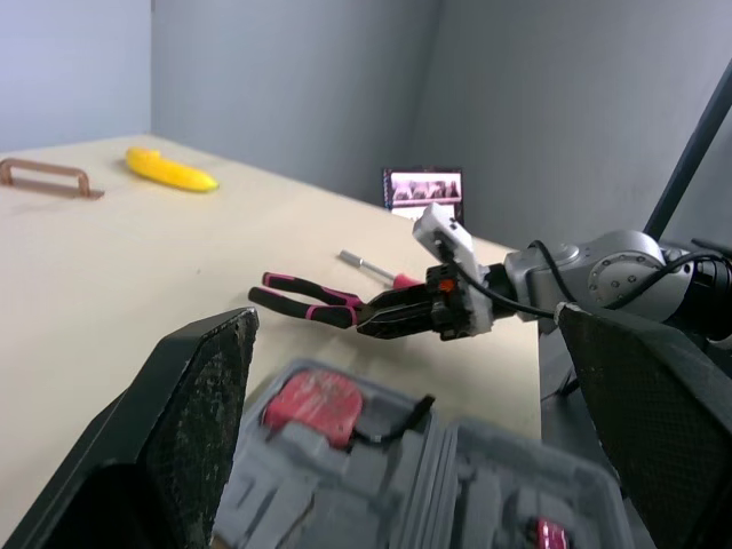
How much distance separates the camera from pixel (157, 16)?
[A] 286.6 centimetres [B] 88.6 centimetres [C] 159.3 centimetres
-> B
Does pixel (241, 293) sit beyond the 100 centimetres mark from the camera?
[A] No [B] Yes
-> A
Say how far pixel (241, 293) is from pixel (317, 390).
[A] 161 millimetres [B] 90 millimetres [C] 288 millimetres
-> A
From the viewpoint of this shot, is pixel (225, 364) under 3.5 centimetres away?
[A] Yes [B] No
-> B
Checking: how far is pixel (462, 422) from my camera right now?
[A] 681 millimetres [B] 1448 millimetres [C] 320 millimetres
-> C
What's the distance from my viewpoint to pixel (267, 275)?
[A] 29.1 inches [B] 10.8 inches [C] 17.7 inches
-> C
